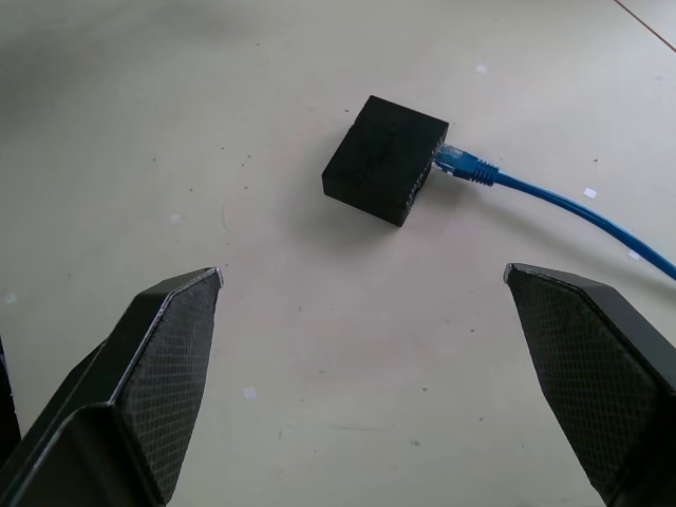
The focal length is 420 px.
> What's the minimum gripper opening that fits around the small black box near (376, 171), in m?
Around 0.044 m across.
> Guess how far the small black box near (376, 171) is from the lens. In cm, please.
19.8 cm or so.
